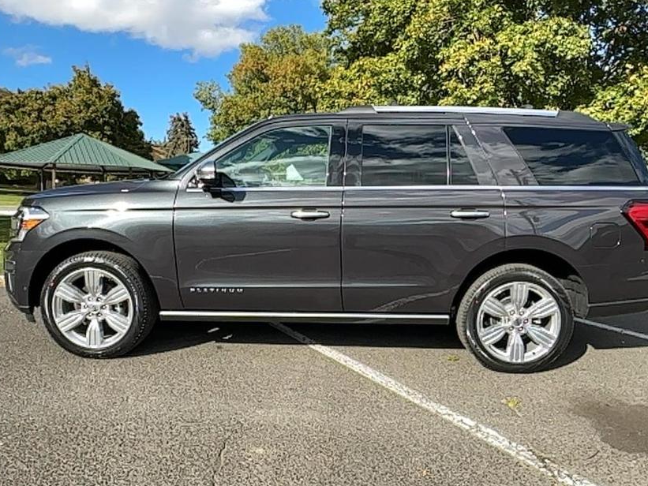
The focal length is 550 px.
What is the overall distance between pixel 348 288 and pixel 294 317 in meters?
0.48

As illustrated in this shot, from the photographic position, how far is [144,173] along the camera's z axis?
98.3 ft

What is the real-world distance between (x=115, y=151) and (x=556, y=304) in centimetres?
2349

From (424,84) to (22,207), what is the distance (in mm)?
8706

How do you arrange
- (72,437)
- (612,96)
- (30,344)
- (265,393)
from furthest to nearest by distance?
(612,96), (30,344), (265,393), (72,437)

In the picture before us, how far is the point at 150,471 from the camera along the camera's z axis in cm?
273

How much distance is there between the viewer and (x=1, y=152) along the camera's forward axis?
47214 mm

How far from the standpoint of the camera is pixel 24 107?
1906 inches

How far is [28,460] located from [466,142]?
354cm

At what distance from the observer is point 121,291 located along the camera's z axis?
427cm

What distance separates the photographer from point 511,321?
416 cm

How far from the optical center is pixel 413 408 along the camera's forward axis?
3513 millimetres

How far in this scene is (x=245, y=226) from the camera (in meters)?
4.17

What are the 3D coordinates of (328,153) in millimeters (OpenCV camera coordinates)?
(37, -699, 4306)

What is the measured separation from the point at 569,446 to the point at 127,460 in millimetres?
2392

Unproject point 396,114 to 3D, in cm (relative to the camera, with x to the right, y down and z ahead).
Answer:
(58, -103, 441)

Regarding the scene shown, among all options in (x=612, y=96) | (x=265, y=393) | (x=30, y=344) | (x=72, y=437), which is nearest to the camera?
(x=72, y=437)

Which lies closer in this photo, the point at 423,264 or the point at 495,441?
the point at 495,441

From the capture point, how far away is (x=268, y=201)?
4174 millimetres

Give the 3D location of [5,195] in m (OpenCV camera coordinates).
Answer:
(-24.13, -3.61, 42.10)

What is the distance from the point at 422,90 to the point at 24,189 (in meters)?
49.7

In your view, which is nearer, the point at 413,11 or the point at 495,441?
the point at 495,441
